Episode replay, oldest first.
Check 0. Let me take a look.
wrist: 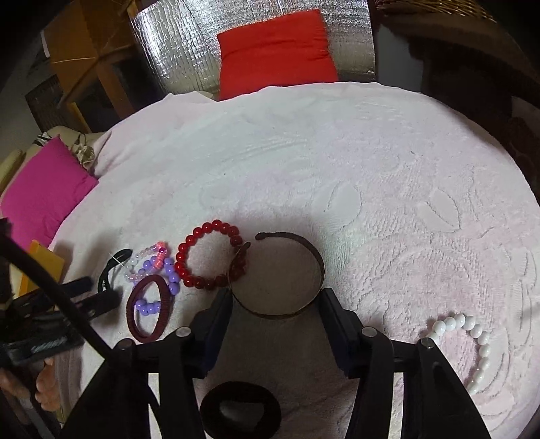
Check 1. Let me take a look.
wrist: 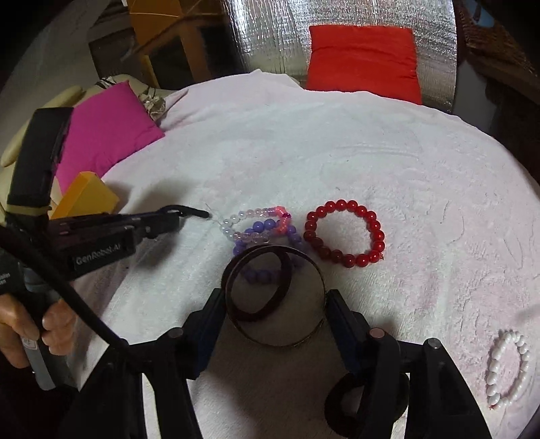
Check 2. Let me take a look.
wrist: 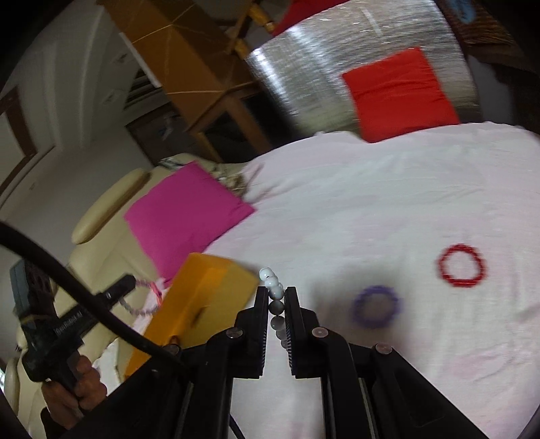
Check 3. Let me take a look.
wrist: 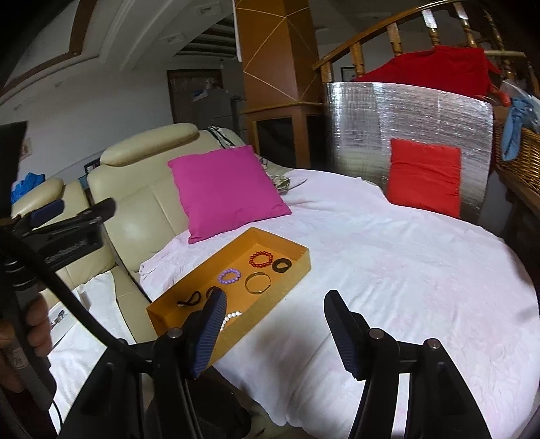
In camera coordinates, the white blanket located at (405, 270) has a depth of 439 millimetres.
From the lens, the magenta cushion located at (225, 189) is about 732 millimetres away.
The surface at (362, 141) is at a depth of 1040 millimetres.
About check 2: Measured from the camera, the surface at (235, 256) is 480 millimetres away.
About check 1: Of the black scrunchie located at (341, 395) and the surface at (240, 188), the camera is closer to the black scrunchie located at (341, 395).
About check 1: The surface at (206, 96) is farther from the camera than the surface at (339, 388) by 424 millimetres.
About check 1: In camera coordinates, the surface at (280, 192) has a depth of 198 millimetres.
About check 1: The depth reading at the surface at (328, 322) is 107 millimetres.
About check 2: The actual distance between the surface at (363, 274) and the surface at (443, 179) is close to 237 millimetres.
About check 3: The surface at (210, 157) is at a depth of 760 millimetres.
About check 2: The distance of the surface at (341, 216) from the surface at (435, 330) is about 261 millimetres.
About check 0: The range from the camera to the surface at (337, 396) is 87 millimetres.
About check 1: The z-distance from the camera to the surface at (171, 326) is 133 millimetres.
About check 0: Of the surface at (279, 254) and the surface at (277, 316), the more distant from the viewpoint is the surface at (279, 254).
